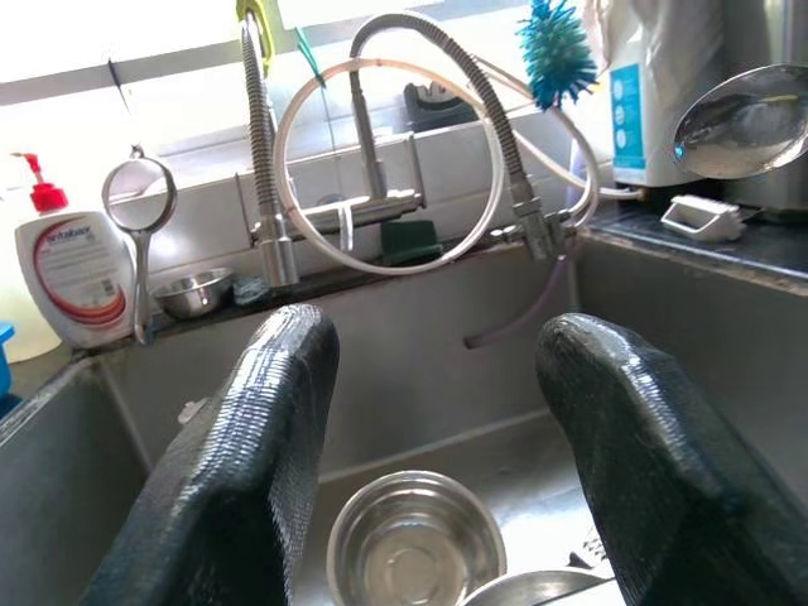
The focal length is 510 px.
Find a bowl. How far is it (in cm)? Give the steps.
Position in the image: (414, 553)
Opposite edges: (330, 537), (501, 537)
Span in pixels = 501 - 330 = 171 px
Real span ≈ 14.5 cm
Depth = focal length * real span / span in pixels = 510 * 14.5 / 171 = 43.2 cm
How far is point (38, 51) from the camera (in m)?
0.523
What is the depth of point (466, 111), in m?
0.603
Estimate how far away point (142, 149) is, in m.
0.534
